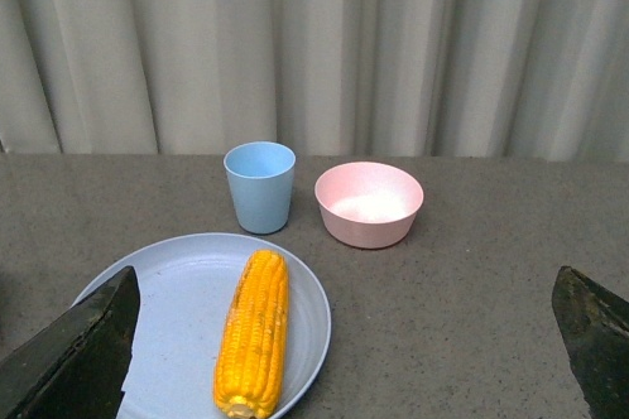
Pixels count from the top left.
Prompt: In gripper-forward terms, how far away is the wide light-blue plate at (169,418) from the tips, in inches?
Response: 5.9 inches.

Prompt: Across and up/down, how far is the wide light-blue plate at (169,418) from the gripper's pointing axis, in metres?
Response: It's 0.100 metres to the left and 0.275 metres down.

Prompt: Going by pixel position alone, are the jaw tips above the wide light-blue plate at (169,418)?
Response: Yes.

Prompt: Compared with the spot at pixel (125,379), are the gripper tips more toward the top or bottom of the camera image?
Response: The gripper tips are nearer the top of the camera image than the spot at pixel (125,379).

